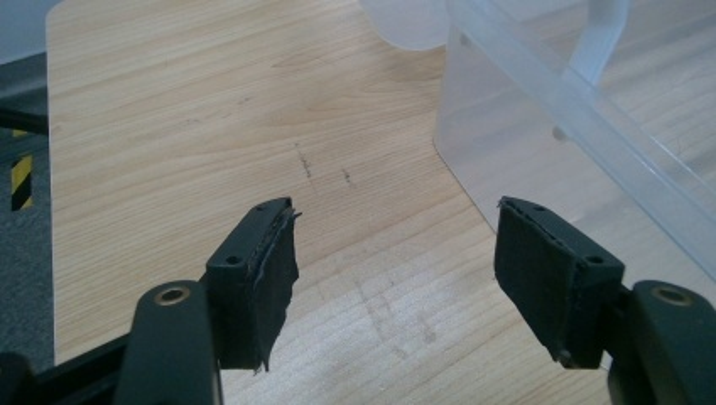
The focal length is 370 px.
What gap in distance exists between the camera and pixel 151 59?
0.947 feet

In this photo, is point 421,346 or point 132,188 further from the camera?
point 132,188

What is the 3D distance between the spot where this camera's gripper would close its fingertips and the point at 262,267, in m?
0.048

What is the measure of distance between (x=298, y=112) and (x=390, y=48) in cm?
9.4

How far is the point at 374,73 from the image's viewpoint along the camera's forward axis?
0.887 feet

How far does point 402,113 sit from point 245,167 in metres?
0.109

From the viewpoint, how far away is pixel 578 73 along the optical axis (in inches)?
4.45

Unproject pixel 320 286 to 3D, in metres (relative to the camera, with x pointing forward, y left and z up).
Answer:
(0.189, 0.020, -0.043)

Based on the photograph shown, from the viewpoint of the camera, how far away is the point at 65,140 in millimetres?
248

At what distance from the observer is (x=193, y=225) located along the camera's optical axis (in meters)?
0.211

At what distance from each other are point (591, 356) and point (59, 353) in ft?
0.727

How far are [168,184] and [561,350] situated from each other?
0.734 ft

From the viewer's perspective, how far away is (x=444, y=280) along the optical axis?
0.188 m

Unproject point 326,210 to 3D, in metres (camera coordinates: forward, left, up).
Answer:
(0.212, 0.018, -0.005)

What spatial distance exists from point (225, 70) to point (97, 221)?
0.459ft

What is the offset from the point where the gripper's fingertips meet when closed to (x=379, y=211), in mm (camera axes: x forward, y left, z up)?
(97, -2, 2)

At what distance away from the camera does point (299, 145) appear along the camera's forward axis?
0.238 meters

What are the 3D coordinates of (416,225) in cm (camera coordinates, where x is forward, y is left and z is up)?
(20.5, -3.2, -1.3)

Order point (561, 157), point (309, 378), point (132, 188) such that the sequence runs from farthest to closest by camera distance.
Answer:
point (132, 188)
point (309, 378)
point (561, 157)

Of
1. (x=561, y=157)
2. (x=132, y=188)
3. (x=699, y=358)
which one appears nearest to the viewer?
(x=699, y=358)

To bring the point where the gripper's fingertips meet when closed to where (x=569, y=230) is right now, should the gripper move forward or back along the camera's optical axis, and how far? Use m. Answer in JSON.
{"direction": "back", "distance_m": 0.033}

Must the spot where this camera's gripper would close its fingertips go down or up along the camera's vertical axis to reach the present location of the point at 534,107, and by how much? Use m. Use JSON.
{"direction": "up", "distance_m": 0.043}

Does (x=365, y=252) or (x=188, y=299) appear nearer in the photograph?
(x=188, y=299)

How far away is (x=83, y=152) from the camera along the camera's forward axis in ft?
0.793

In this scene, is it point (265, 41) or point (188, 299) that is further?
point (265, 41)

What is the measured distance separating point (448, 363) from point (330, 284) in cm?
6.8

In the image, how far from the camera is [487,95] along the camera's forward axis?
16.3 centimetres
